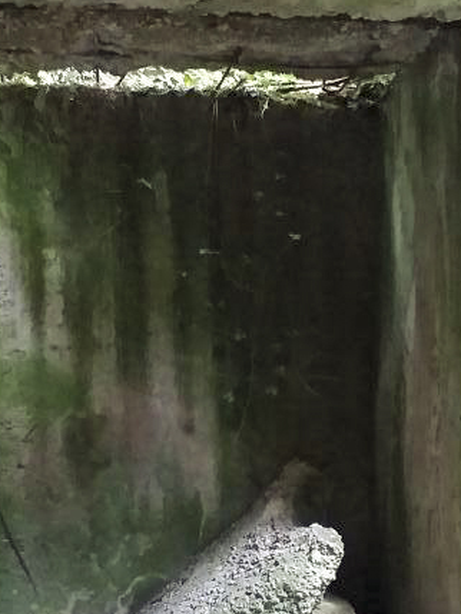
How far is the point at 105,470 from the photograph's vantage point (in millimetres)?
3950

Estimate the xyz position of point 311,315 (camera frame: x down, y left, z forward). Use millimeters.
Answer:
(36, -317, 4042)

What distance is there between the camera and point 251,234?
403cm

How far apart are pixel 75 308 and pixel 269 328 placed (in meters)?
0.74

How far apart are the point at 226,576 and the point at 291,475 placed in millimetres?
621

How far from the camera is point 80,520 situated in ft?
12.9

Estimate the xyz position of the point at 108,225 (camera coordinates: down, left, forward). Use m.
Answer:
(-0.30, 0.45, 3.96)

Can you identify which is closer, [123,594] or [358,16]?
[358,16]

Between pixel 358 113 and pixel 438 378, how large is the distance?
50.1 inches

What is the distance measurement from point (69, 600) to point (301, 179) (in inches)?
72.0

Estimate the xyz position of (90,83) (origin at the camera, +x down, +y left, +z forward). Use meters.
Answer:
(-0.83, 0.52, 4.00)

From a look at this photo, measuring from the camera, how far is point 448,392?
10.4 ft

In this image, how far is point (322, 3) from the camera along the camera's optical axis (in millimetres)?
2864

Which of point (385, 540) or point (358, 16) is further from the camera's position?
point (385, 540)

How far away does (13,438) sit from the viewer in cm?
389

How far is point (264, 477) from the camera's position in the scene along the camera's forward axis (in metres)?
3.99

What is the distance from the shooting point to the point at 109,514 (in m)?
3.95

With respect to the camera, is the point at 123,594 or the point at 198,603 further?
the point at 123,594

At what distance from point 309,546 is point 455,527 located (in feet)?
1.47

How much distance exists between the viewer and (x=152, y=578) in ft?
12.9

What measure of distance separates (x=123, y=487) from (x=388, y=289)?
125cm
